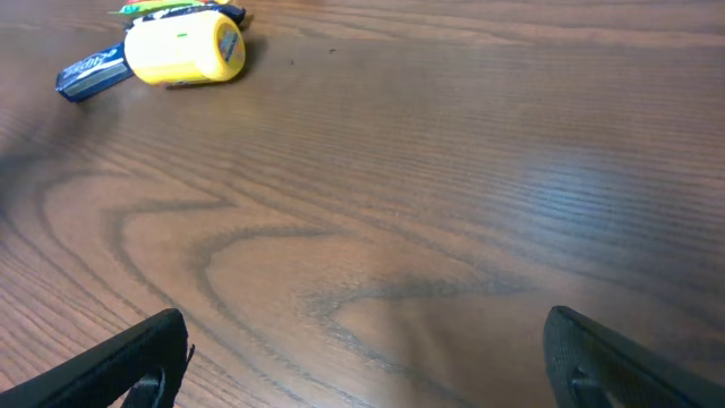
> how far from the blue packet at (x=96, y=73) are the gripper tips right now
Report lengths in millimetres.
427 millimetres
